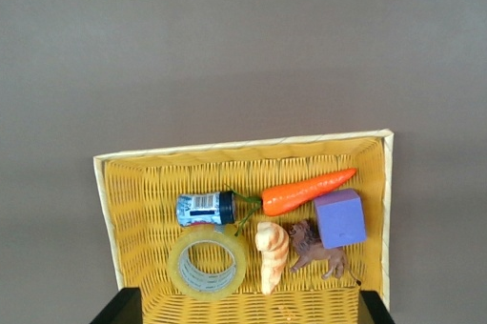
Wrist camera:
(1) If the tape roll were stacked directly on top of the purple cube located at 337,208, which way would the tape roll have to shift sideways in the image: left or right?
Solution: right
(2) Moving your eyes downward from the top of the picture, which do you hit first: the tape roll or the purple cube located at 337,208?
Solution: the purple cube
(3) The arm nudges the tape roll directly toward the purple cube located at 337,208. In which image direction does the tape roll move, right or left?
Solution: right
(4) To retreat from the yellow basket located at 140,182, should a gripper at the image's centre head left or right in the picture?
Solution: right
